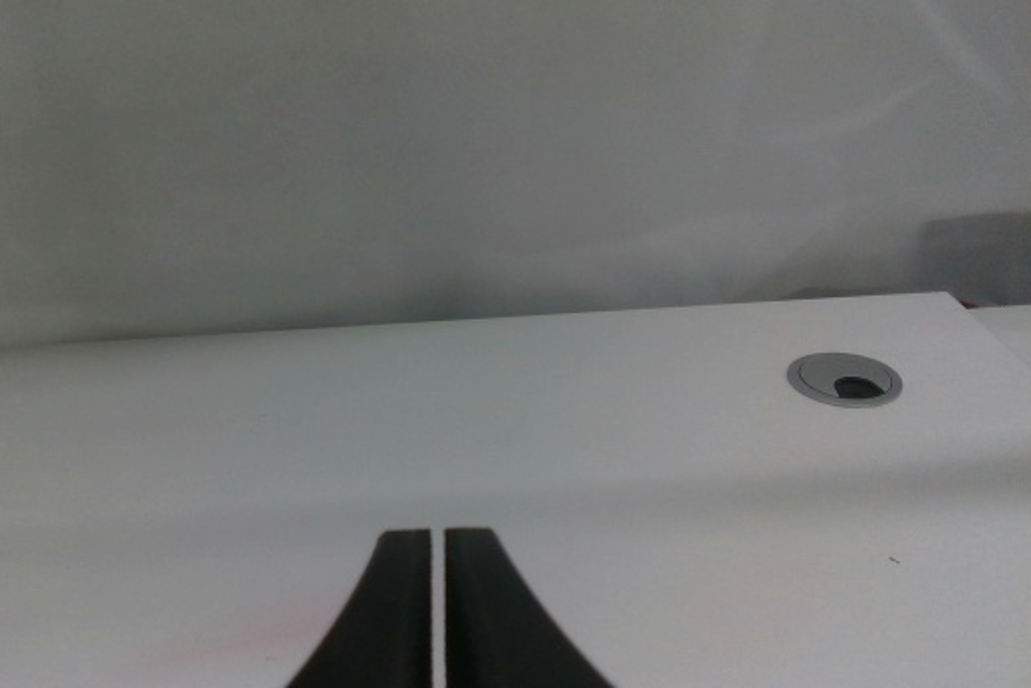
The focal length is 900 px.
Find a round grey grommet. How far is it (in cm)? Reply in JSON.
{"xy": [841, 379], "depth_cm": 48.2}
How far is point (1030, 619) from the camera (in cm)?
33.1
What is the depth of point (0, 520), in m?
0.43
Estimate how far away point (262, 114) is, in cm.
53.2
